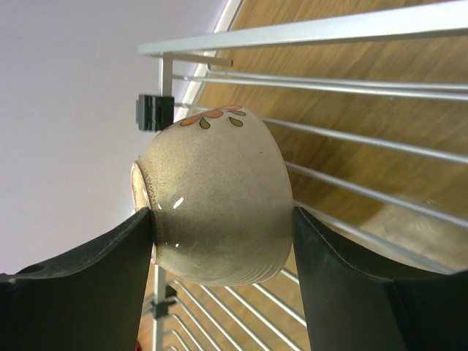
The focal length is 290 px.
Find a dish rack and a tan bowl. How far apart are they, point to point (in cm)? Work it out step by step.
Dish rack: pixel (436, 20), depth ≈ 6.9 cm
Tan bowl: pixel (210, 177), depth ≈ 13.7 cm
Offset across the image ≈ 7.2 cm
Depth offset = 13.7 − 6.9 = 6.8 cm
Total distance = √(offset across the image² + depth offset²) = √(7.2² + 6.8²) = 9.9 cm
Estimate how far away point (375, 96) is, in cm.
17.5
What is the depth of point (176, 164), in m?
0.14
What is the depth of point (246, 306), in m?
0.30
